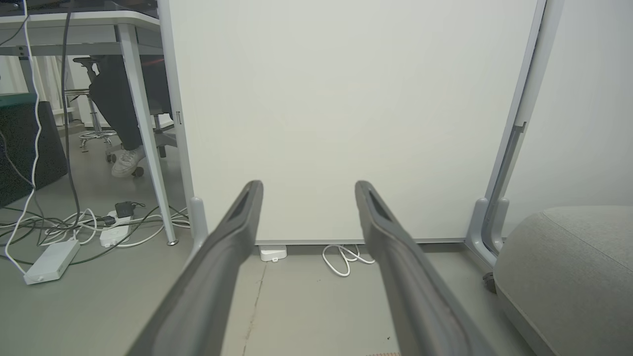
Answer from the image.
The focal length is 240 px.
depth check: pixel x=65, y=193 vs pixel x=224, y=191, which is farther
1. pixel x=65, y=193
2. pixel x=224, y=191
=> 1.
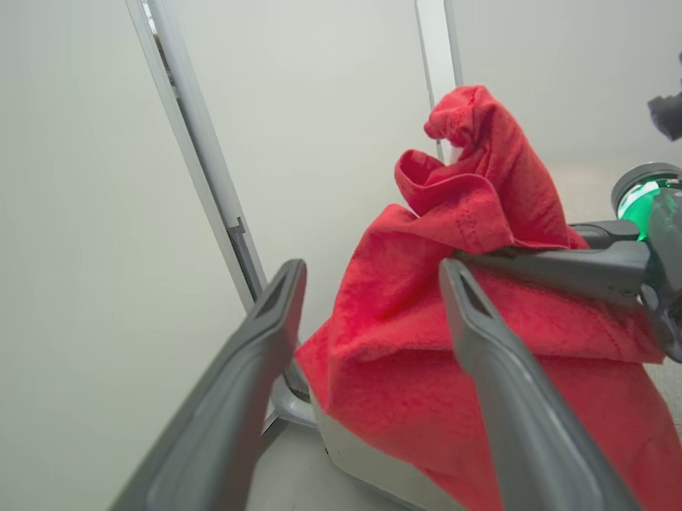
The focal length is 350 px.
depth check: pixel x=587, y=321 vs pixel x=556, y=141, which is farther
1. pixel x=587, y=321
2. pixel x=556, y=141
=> 2.
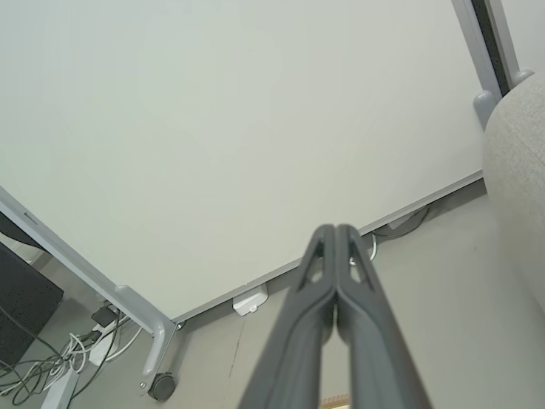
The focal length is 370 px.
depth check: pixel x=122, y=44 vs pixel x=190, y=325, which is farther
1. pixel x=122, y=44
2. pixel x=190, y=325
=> 2.
